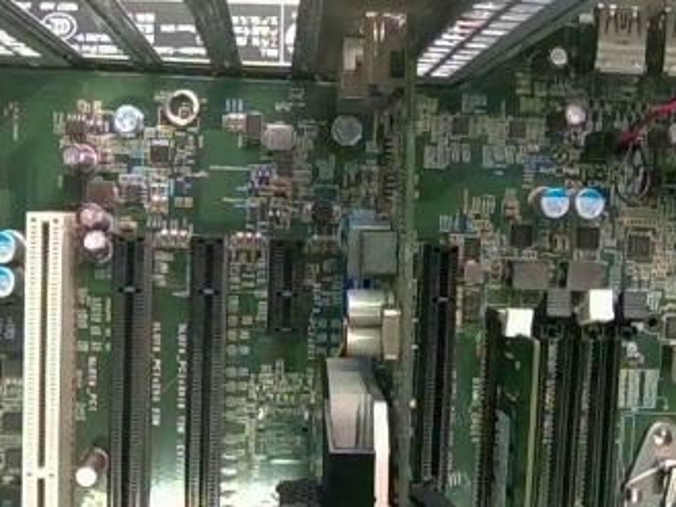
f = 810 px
Seen from the camera, the motherboard at pixel (x=222, y=163) lies at a depth of 0.22 m.
The point at (x=547, y=259) is at a depth of 0.22 m.
The image puts the point at (x=660, y=74) at a depth of 0.21 m.
The camera sees the point at (x=512, y=237) at a depth of 0.22 m.
Measured from the camera, the point at (x=264, y=374) is 0.22 m away.
